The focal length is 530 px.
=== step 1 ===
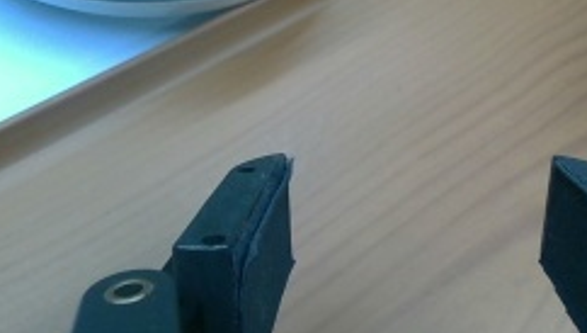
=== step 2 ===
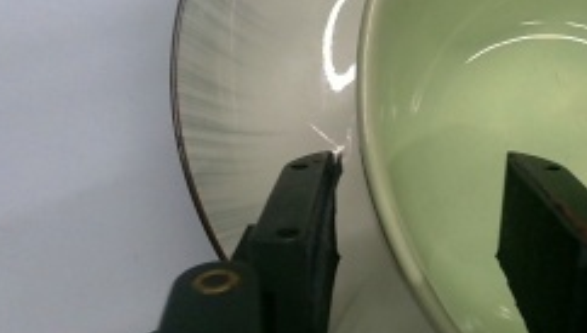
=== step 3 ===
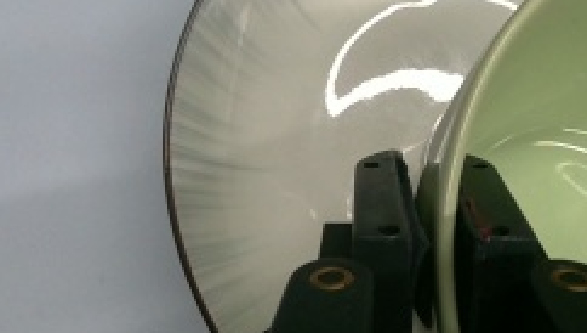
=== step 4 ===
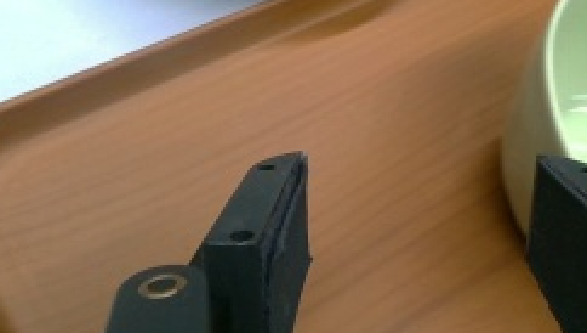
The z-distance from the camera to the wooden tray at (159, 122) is 18.3 centimetres.
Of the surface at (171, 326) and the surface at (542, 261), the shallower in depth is the surface at (171, 326).
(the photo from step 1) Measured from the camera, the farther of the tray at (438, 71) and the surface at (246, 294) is the tray at (438, 71).
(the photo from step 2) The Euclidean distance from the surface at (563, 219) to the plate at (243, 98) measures 8.9 centimetres.
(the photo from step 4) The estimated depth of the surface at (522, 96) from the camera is 15.0 centimetres.
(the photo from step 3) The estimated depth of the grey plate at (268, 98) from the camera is 14.4 centimetres.
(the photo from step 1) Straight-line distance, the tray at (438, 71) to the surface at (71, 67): 14.1 centimetres.
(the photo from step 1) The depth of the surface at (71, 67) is 20.5 centimetres.
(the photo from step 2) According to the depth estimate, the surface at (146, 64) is 15.5 centimetres from the camera.
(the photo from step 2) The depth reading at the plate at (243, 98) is 13.8 centimetres.
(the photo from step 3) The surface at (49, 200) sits 14.4 centimetres from the camera.
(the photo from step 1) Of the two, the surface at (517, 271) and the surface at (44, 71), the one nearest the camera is the surface at (517, 271).
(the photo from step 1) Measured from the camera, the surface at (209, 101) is 20.0 centimetres away.
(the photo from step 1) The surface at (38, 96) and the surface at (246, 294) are 15.3 centimetres apart.
